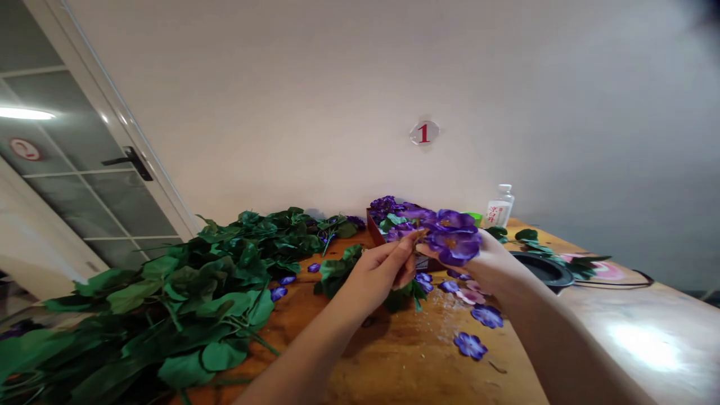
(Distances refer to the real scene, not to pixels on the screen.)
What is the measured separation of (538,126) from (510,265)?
0.769 meters

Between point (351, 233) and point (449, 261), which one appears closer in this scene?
point (449, 261)

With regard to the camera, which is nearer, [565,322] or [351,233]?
[565,322]

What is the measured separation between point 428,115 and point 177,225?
49.24 inches

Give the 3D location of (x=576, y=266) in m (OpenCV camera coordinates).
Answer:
(0.546, 0.209, 0.443)

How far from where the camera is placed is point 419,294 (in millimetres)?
290

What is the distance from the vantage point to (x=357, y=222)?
705mm

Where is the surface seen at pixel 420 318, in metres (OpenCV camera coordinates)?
(0.113, 0.282, 0.326)

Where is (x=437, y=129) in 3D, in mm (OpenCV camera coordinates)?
(268, -333, 603)

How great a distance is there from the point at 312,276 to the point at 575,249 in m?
0.780

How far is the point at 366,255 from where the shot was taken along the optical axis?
0.646ft

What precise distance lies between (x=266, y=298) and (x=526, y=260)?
0.565 metres

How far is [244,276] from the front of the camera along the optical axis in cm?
37.5

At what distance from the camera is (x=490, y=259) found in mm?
164

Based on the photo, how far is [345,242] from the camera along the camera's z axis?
652 mm

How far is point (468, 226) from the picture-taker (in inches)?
6.25

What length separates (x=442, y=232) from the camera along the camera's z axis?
0.527ft

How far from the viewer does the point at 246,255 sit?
42.8cm

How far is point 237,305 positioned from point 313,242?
0.282 meters

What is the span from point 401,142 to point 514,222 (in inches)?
23.86
